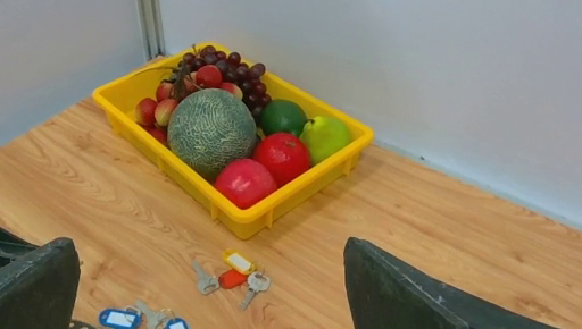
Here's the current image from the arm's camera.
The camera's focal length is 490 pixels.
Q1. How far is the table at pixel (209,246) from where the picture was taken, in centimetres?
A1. 60.4 cm

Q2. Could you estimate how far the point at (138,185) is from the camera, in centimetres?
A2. 67.6 cm

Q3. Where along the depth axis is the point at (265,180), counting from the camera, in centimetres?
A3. 60.1 cm

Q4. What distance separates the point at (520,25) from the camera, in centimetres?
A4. 60.8 cm

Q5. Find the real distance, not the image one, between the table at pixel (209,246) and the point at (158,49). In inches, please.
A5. 21.3 in

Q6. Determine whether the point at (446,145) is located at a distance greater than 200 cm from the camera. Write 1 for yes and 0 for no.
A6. 0

